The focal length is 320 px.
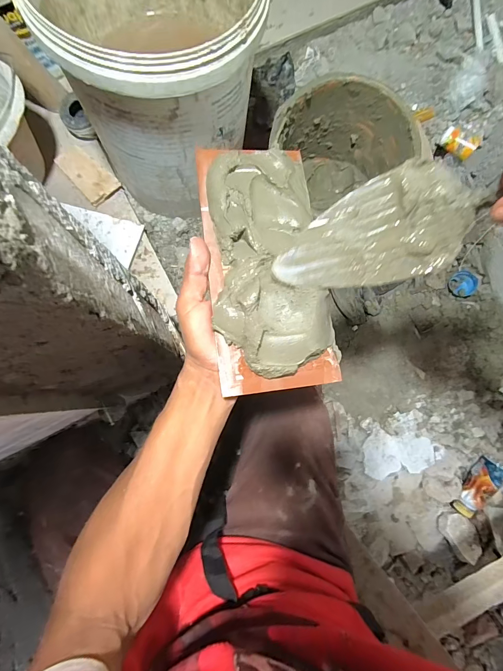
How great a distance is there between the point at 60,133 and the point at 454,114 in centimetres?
94.5

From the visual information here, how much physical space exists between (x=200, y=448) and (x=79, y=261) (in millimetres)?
187

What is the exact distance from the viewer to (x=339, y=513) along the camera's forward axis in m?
0.489

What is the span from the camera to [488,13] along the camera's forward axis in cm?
86.7

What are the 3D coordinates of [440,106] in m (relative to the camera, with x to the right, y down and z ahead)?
(0.474, -0.574, 0.808)

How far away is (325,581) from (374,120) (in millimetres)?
800

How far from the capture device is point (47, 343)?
0.770 ft

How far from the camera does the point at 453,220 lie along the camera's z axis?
0.845 feet

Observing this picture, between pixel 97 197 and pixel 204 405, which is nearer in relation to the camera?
pixel 204 405

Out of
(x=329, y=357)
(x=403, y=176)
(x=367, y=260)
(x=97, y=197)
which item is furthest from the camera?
(x=97, y=197)

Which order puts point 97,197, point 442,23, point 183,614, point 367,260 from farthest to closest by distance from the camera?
point 442,23
point 97,197
point 183,614
point 367,260

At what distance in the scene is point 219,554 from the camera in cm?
40.0

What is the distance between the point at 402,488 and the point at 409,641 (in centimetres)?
36.5

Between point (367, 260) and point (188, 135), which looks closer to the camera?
point (367, 260)

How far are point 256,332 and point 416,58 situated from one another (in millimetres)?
989

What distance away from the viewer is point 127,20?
1.844 feet

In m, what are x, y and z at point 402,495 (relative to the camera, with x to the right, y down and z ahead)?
(0.338, 0.357, 0.720)

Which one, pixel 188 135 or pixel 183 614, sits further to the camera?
pixel 188 135

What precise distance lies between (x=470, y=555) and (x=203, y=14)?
1185mm

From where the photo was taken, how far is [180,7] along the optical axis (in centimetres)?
56.3

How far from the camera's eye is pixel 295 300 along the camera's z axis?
0.962 ft

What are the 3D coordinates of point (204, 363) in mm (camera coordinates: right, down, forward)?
(-43, 25, 297)

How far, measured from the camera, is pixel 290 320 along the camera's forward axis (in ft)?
0.952
